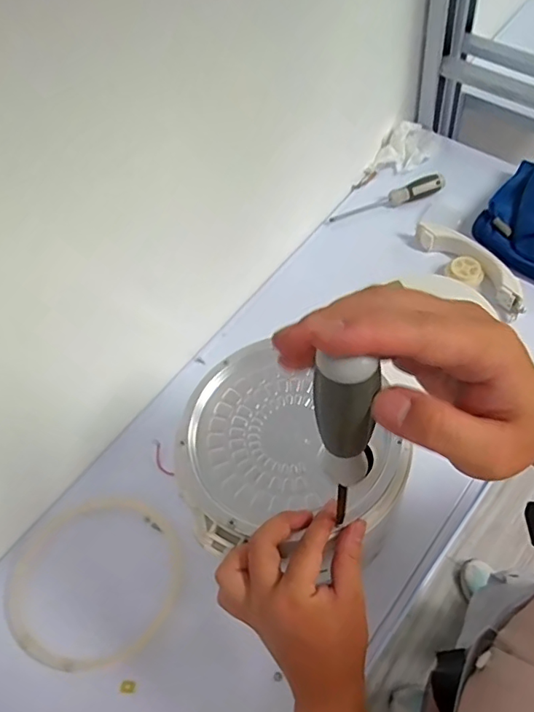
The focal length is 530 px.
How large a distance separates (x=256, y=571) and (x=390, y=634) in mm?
1163

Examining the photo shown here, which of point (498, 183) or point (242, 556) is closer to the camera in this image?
point (242, 556)

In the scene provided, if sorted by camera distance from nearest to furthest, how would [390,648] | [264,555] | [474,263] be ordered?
1. [264,555]
2. [474,263]
3. [390,648]

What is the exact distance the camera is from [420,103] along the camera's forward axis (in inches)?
36.53

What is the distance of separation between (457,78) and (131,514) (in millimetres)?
839

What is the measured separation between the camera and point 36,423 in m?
0.709

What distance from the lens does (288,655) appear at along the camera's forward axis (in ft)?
1.181

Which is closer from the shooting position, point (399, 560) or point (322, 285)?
point (322, 285)

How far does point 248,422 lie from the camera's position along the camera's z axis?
459mm

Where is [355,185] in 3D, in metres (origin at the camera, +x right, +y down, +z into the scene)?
(0.151, -0.272, 0.900)

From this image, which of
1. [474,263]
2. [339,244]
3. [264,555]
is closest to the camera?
[264,555]

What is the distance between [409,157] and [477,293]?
12.30 inches

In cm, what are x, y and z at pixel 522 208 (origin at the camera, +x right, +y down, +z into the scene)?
(37.4, -21.1, 76.0)

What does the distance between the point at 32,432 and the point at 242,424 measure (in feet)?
1.228

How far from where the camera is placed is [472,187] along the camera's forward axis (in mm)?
883

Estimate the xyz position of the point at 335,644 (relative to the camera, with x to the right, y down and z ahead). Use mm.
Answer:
(47, 199, 333)

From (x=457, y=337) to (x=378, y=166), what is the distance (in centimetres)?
76.5

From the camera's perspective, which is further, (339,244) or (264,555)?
(339,244)

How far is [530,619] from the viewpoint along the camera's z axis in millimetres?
338

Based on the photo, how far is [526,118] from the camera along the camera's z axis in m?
0.932

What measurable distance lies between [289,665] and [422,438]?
24.0 cm

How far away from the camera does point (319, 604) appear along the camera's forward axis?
0.342 m

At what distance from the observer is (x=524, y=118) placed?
93.6 centimetres
